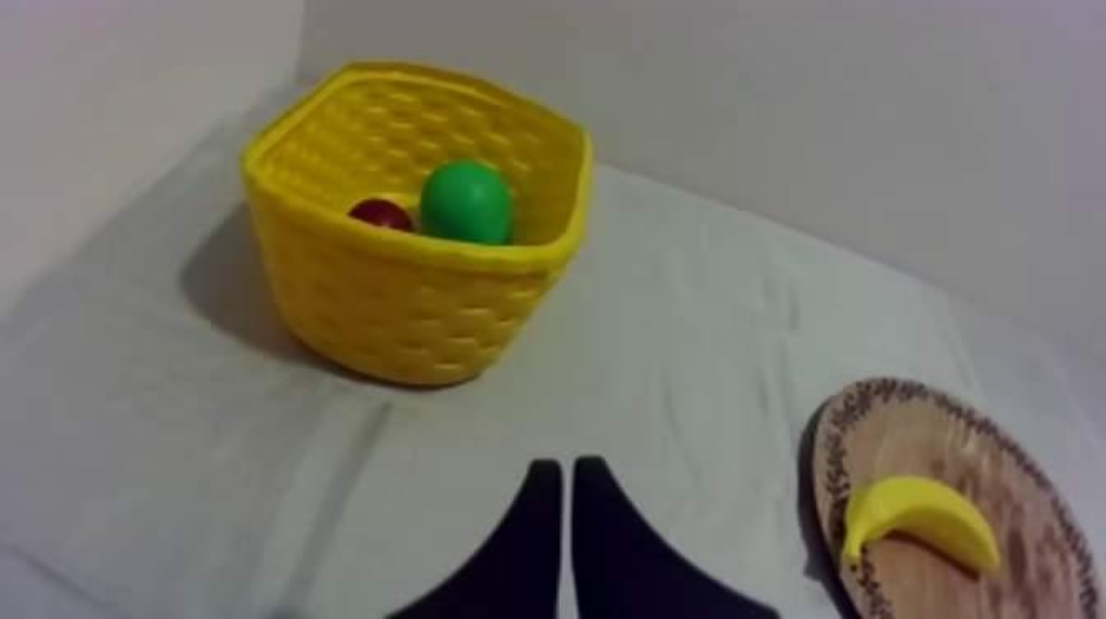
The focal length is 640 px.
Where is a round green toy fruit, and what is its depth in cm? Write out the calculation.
Position in the image: (466, 195)
Edge pixels: (422, 203), (511, 203)
Span in pixels = 511 − 422 = 89 px
Physical span ≈ 5.9 cm
Depth = focal length × physical span ÷ span in pixels = 640 × 5.9 ÷ 89 = 42.4 cm
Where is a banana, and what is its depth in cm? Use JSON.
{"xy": [907, 504], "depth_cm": 32.8}
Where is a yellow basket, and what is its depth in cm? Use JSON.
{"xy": [408, 303], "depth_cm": 28.6}
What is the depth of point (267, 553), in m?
0.239
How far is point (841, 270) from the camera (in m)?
0.621
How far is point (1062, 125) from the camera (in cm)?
54.3
